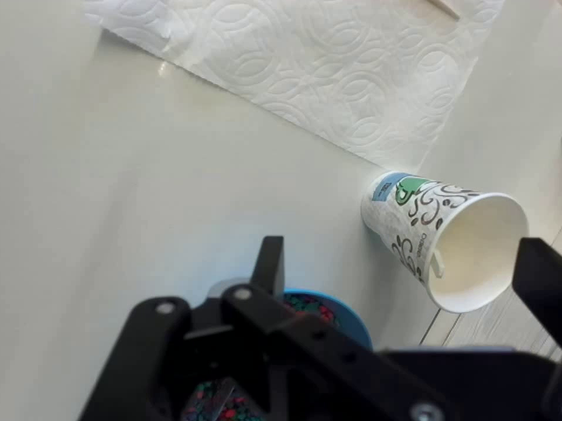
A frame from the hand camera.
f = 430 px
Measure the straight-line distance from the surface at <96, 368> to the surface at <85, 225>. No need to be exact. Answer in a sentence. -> The segment joining the surface at <96, 368> and the surface at <85, 225> has a length of 5 in.
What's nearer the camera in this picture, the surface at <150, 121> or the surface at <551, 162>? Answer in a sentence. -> In the comparison between the surface at <150, 121> and the surface at <551, 162>, the closer to the camera is the surface at <150, 121>.
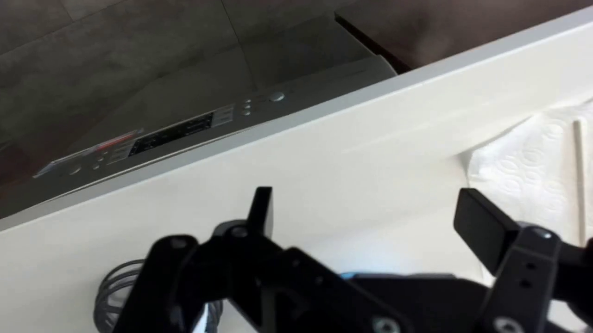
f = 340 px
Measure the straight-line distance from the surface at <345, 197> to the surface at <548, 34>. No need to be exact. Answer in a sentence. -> The segment joining the surface at <345, 197> and the surface at <548, 34> has a length of 10 in.
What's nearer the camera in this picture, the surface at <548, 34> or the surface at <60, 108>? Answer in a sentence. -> In the comparison between the surface at <548, 34> and the surface at <60, 108>, the closer to the camera is the surface at <548, 34>.
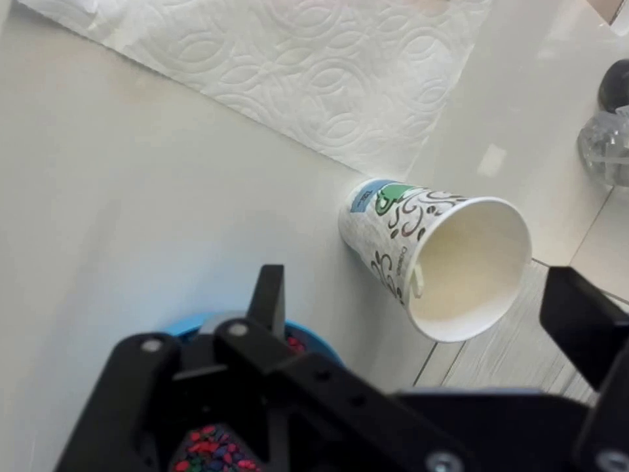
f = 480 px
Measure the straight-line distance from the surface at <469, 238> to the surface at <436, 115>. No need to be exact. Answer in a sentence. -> The segment joining the surface at <469, 238> and the surface at <436, 115> has a length of 4 in.
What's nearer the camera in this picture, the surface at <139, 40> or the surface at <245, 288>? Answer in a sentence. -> In the comparison between the surface at <139, 40> and the surface at <245, 288>, the closer to the camera is the surface at <139, 40>.
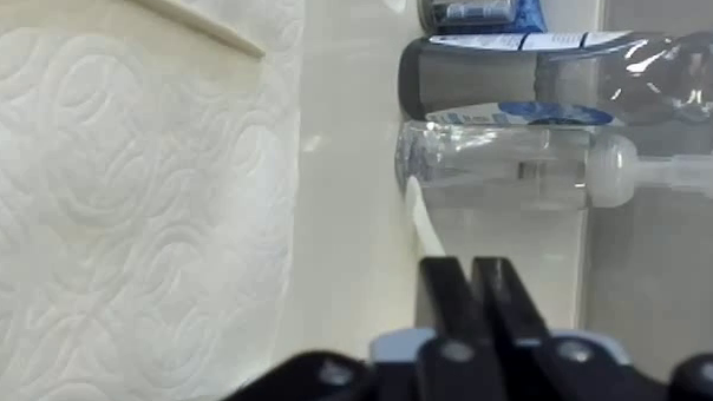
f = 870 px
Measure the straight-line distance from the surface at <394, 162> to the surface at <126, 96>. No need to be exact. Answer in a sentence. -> The segment joining the surface at <394, 162> and the surface at <126, 96> has a length of 11 in.
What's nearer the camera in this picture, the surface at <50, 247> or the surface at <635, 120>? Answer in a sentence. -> In the comparison between the surface at <50, 247> and the surface at <635, 120>, the closer to the camera is the surface at <50, 247>.
